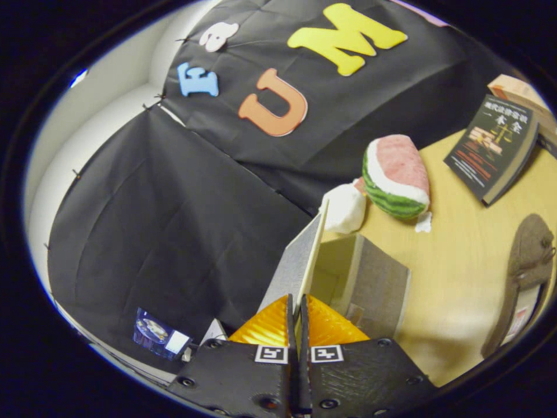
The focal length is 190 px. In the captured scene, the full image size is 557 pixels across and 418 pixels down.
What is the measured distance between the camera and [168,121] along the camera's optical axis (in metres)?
0.982

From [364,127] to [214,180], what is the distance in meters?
0.815

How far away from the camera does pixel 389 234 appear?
1.317 ft

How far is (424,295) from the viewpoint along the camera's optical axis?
0.212 metres

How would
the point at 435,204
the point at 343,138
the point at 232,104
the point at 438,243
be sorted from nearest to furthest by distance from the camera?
the point at 438,243, the point at 435,204, the point at 343,138, the point at 232,104

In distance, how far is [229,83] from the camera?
66.7 cm

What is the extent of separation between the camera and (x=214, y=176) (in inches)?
39.64

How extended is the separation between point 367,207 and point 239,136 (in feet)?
2.433

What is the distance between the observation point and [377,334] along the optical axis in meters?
0.180

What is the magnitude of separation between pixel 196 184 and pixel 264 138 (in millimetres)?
475

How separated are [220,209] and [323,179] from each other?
57.1cm

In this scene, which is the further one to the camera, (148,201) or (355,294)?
(148,201)

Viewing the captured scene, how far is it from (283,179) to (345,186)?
520mm

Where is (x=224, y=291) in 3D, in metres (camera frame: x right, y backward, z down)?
(-0.326, -0.942, 0.530)

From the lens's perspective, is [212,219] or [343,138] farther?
[212,219]

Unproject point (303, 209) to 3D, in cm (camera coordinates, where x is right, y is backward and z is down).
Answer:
(14.4, -109.5, 0.6)

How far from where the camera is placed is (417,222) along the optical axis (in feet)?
1.111

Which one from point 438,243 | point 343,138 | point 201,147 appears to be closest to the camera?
point 438,243

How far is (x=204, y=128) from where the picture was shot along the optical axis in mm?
963

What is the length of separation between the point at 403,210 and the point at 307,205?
0.757m

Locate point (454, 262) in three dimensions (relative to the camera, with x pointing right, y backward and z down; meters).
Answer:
(0.297, -0.199, 0.107)

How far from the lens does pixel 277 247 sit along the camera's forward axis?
1032mm

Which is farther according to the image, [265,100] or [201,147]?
[201,147]
